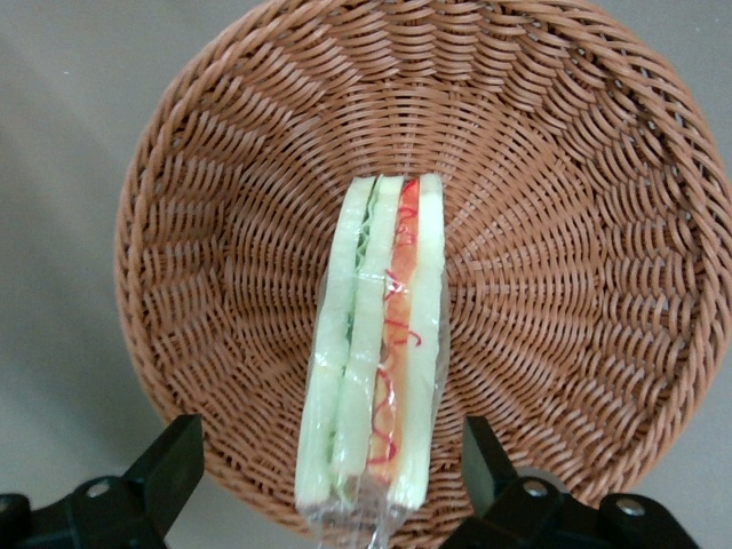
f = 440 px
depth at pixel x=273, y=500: 9.8 in
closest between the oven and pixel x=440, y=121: not visible
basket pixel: x=230, y=229
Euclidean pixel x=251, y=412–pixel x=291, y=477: 1.8 in
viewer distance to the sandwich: 7.0 in
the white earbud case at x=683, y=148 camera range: white earbud case not visible
